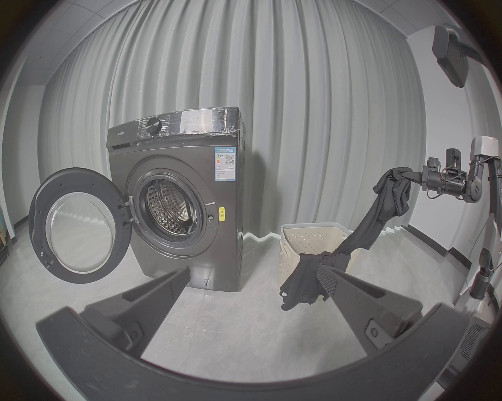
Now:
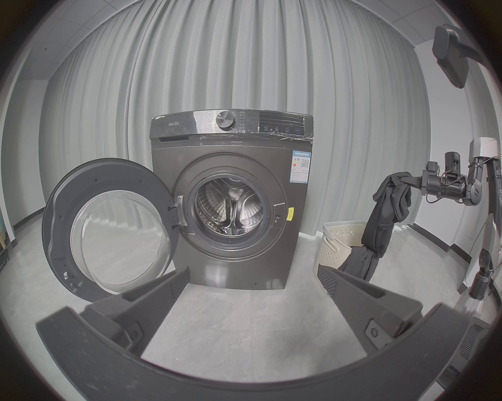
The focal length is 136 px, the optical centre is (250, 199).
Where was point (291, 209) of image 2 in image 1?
[221, 209]
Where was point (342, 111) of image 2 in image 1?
[316, 103]
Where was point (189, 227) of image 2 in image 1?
[141, 224]
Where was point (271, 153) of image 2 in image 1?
[193, 152]
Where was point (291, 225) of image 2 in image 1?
[225, 226]
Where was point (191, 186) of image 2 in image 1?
[136, 187]
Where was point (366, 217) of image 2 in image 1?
[350, 218]
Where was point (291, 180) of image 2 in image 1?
[216, 178]
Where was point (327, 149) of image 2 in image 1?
[298, 145]
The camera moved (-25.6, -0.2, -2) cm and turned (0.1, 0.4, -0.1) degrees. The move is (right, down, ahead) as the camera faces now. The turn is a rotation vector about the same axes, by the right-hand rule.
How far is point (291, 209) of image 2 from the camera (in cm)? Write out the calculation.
Same point in image 1: (221, 209)
Lens distortion: small
Without the rotation = (221, 209) rotated by (-0.1, -0.4, 0.1) degrees = (220, 209)
Parallax in x = 220 - 291 = -71 px
Pixels from centre = 220 - 250 = -30 px
Depth = (focal length * move right - pixels from centre * move ahead) / parallax = (136 * (-25.6) - (-30) * (-2)) / (-71) = (-3481.6 - 60) / (-71) = -3541.6 / (-71) = 49.9 cm
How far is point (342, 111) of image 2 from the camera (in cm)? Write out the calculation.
Same point in image 1: (316, 103)
Lens distortion: too large to triangulate
Depth by eye: about 84.9 cm
